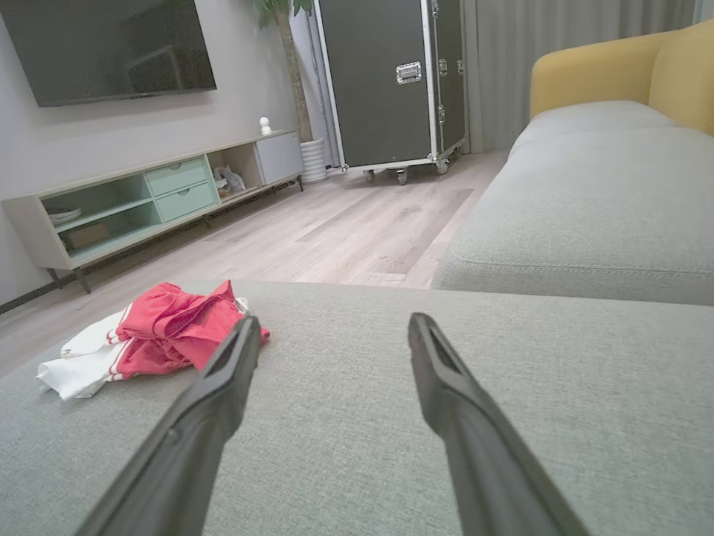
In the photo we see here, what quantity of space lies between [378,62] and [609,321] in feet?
8.244

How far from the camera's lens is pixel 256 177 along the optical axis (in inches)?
106.94

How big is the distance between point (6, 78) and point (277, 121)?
1.987m

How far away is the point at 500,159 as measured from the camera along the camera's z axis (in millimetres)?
2921

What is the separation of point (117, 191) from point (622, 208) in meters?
2.353

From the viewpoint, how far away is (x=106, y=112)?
2.047 metres

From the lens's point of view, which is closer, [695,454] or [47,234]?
[695,454]

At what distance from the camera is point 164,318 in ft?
1.024

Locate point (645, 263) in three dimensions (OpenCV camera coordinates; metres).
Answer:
(0.367, -0.004, 0.489)

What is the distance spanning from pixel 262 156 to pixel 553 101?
6.242 ft

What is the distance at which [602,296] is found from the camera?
506 mm

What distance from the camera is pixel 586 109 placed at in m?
1.956

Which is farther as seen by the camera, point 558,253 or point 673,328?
point 558,253

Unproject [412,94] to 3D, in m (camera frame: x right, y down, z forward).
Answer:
(0.344, -1.087, 2.437)

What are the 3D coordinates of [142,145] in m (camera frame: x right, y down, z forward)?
(-1.337, -0.764, 2.247)

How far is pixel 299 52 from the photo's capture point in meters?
3.373

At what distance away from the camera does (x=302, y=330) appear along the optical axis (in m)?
0.367

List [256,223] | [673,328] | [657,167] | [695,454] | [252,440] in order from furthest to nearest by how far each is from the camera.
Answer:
[256,223], [657,167], [673,328], [252,440], [695,454]

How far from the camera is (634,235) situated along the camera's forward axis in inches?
20.74

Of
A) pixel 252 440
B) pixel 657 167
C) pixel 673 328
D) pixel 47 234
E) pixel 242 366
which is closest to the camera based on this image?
pixel 242 366

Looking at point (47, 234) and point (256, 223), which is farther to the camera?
point (256, 223)

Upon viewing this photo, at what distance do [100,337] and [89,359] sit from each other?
34 millimetres

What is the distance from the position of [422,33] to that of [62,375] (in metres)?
2.529
